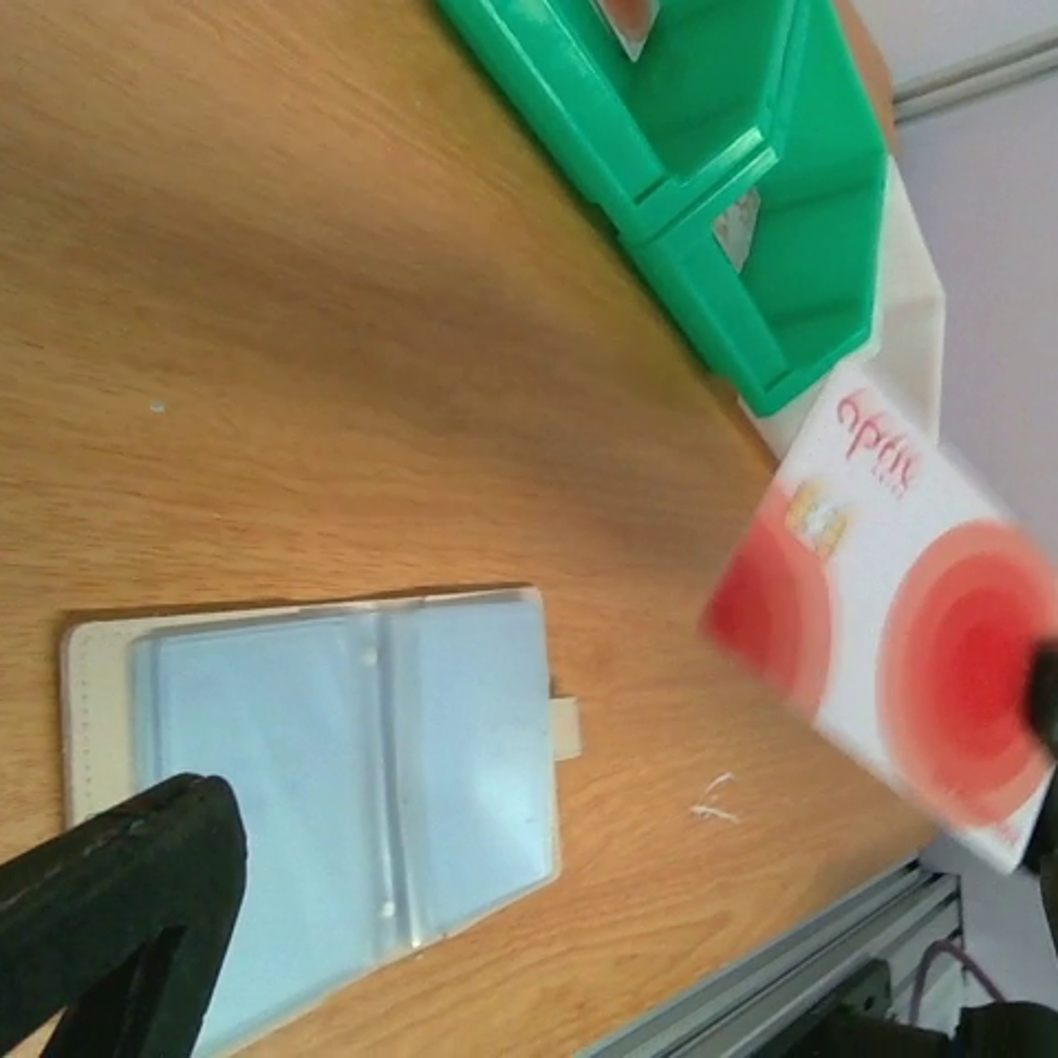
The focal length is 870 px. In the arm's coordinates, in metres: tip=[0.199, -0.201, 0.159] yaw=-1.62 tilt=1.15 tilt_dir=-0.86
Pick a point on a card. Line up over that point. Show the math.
Card: pixel (887, 596)
Spot straight below the gripper: (10, 771)
Error right in the image ~ 0.054 m
Error up in the image ~ 0.032 m
Image right, in the arm's axes = (cos(yaw), sin(yaw)) = (cos(-1.62), sin(-1.62)) = (-0.049, -0.999)
Image up, in the arm's axes = (-sin(yaw), cos(yaw)) = (0.999, -0.049)
Move = error right * image right + error up * image up = 0.054 * (-0.049, -0.999) + 0.032 * (0.999, -0.049) = (0.029, -0.056) m
Target = tip + move = (0.199, -0.201) + (0.029, -0.056) = (0.228, -0.257) m
Length of the move = sqrt(0.029**2 + (-0.056)**2) = 0.063 m
Lined up to begin with (within 0.02 m)? 0.063 >= 0.02, so no
